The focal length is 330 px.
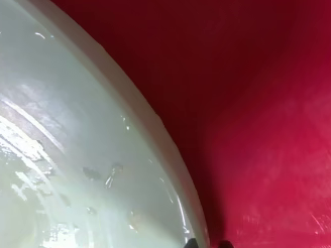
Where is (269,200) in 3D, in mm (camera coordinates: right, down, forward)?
(30, 22, 90)

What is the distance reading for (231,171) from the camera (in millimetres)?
91

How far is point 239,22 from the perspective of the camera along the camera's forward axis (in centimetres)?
7.3

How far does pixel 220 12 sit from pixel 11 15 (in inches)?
2.23

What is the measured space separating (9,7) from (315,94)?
8.1 cm

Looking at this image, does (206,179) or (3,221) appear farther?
(3,221)

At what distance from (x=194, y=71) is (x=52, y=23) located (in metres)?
0.040

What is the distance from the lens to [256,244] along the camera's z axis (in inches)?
3.92

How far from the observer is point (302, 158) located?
8.1 cm

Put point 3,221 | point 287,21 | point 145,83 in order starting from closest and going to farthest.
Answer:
point 287,21 → point 145,83 → point 3,221

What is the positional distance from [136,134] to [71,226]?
1.97 inches

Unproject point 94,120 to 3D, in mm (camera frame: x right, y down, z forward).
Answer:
(-20, -1, 99)

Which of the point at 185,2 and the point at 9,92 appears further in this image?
the point at 9,92

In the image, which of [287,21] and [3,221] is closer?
[287,21]

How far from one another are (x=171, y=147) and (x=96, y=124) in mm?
23

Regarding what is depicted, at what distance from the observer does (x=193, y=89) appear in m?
0.084

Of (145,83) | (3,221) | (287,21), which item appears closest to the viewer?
(287,21)

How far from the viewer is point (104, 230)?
115 mm

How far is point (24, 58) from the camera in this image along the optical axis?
0.321ft

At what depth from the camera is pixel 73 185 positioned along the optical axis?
0.114 m

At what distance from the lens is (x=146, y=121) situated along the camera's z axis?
0.093m

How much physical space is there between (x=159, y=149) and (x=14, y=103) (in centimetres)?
4.8

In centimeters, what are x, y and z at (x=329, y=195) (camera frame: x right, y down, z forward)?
(4.4, 1.9, 8.3)
